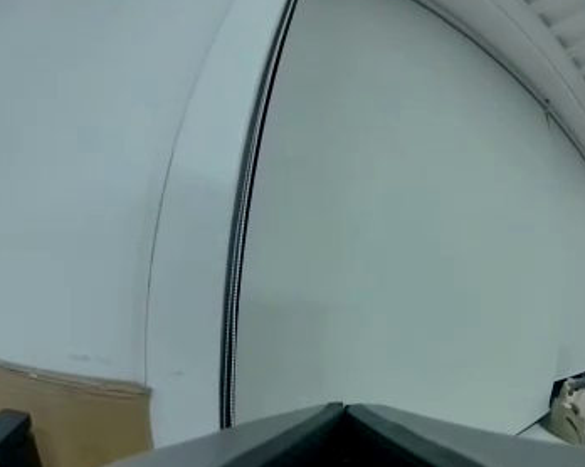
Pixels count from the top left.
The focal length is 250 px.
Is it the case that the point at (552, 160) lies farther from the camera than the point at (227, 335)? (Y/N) Y
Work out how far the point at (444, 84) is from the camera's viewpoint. 903 millimetres
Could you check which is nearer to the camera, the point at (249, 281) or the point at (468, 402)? the point at (249, 281)
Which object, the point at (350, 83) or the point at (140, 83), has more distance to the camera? the point at (350, 83)
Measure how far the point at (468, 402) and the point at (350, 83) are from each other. 1179 millimetres
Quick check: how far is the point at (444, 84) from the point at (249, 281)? 1091 millimetres
